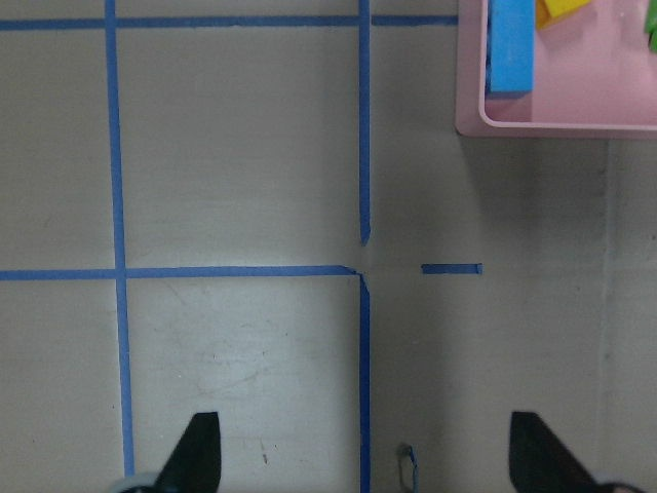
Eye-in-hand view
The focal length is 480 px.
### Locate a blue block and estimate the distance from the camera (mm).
(x=511, y=47), 421 mm

